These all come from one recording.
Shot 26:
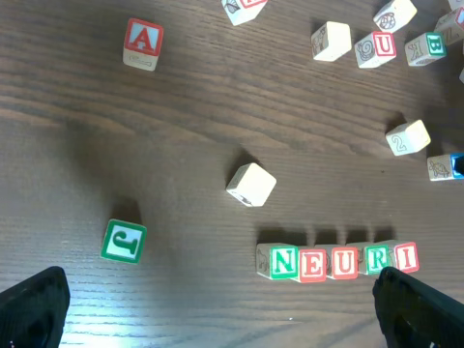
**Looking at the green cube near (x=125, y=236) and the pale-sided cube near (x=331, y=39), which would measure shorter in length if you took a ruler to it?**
the green cube

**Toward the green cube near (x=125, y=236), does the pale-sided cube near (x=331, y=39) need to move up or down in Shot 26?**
down

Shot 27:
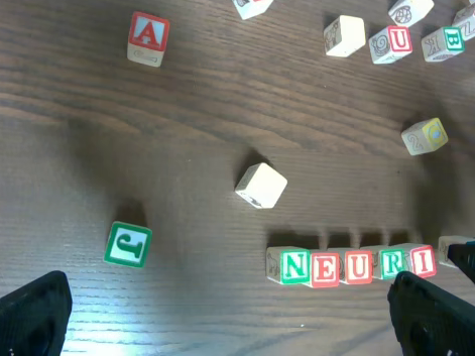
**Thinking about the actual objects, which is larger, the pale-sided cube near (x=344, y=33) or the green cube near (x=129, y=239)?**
the pale-sided cube

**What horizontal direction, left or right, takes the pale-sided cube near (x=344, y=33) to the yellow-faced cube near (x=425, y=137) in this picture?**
right

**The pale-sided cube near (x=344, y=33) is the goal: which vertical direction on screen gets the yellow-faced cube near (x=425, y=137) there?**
up

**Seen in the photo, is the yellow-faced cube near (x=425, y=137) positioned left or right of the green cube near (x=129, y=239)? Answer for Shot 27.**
right

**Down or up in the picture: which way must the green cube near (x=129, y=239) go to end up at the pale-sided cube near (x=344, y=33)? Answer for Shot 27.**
up

